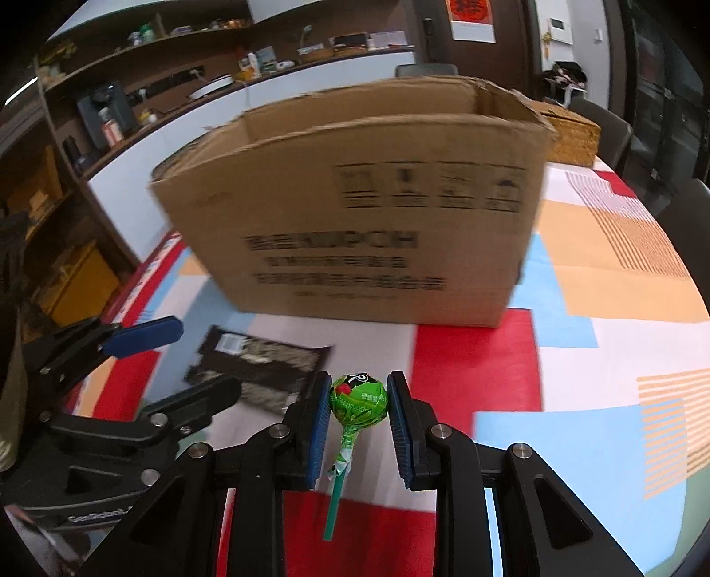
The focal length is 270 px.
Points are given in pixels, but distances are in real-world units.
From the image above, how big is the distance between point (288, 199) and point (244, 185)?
25 millimetres

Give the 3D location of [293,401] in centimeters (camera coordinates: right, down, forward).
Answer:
(-4.3, 6.1, 16.6)

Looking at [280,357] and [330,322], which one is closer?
[280,357]

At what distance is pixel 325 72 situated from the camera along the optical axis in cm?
132.3

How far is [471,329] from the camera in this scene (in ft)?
0.62

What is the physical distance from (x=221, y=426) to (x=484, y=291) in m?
0.21

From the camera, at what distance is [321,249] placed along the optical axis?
0.15m

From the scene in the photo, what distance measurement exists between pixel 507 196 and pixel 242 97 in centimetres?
159.2

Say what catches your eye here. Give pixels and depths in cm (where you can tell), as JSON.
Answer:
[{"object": "green lollipop", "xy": [359, 401], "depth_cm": 10.3}, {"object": "woven basket", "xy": [572, 137]}]

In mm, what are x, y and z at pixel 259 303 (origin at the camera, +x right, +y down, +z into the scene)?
(-83, -2, 218)

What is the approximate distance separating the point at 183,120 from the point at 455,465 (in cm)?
132.8

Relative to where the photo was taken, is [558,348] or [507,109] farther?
[558,348]

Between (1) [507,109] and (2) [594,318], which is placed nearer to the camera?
(1) [507,109]

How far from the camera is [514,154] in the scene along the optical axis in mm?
81

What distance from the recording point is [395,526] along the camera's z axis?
118mm

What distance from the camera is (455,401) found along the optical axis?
16.0cm

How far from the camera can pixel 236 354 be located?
196 mm

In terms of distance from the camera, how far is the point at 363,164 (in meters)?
0.10
